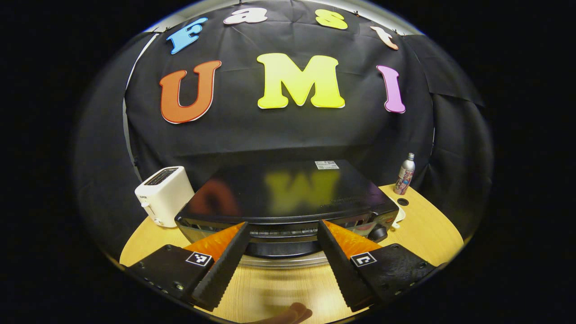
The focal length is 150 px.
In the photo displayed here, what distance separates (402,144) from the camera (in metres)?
0.532

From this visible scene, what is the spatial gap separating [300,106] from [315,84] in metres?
0.116

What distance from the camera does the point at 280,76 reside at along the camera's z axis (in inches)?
16.39

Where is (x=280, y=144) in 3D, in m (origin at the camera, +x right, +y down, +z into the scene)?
(-0.019, -0.080, 0.489)

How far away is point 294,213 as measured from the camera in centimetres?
15.4

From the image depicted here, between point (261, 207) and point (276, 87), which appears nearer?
point (261, 207)

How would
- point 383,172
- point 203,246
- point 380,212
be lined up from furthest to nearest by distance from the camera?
point 383,172, point 380,212, point 203,246

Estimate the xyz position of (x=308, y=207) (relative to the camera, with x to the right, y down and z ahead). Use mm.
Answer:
(27, 58, 163)

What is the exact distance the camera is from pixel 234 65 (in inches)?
15.10

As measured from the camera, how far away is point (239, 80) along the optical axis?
0.406 metres

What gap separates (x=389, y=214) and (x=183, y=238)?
0.457m

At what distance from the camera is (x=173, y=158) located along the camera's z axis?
46.1cm

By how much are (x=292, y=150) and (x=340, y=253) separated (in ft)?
1.447

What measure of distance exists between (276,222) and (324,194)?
0.266 ft

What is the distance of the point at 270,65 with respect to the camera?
39.8 centimetres

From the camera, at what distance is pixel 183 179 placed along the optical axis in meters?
0.391

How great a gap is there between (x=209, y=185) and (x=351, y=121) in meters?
0.511

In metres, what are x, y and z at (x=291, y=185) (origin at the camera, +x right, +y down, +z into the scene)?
(0.009, 0.036, 0.216)

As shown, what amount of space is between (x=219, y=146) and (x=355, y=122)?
51.2 centimetres

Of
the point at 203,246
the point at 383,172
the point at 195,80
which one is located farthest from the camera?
the point at 383,172

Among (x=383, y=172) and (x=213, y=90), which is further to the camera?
(x=383, y=172)

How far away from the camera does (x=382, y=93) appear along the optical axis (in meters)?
0.444

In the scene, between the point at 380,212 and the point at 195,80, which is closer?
the point at 380,212
